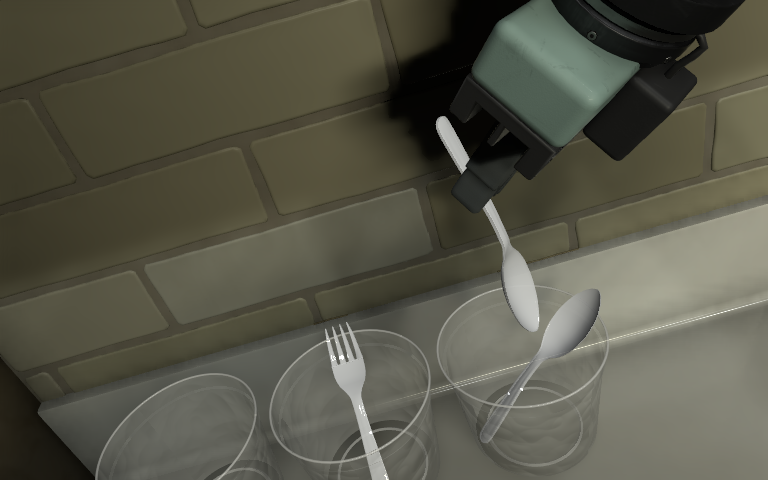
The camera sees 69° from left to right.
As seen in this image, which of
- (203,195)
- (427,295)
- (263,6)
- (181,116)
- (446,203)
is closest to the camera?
(263,6)

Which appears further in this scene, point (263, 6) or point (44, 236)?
point (44, 236)

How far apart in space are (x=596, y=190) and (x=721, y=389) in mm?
187

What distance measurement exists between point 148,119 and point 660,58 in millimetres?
299

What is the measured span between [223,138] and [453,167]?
0.16m

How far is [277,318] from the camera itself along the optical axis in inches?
18.05

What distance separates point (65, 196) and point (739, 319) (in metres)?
0.55

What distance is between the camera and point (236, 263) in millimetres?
426

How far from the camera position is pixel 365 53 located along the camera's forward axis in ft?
1.17

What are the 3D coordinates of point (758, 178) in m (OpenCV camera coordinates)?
(0.302, -0.050, 0.447)

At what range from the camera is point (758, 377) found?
1.443ft

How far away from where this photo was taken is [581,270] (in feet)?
1.51

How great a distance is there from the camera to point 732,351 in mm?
465

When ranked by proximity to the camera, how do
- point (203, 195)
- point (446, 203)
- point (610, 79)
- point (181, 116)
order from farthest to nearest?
point (446, 203) → point (203, 195) → point (181, 116) → point (610, 79)

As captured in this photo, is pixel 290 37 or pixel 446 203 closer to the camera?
pixel 290 37

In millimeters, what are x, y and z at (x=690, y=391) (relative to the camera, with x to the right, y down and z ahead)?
(246, 122, 445)

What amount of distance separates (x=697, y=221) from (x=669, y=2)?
0.32m

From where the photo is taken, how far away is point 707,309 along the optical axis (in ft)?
1.64

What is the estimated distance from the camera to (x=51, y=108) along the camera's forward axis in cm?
34.9

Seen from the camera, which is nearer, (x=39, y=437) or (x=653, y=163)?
(x=653, y=163)

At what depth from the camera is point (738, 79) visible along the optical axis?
399 mm

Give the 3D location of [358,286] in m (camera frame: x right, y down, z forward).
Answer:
(-0.021, 0.038, 0.452)

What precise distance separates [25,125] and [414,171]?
25.7 centimetres
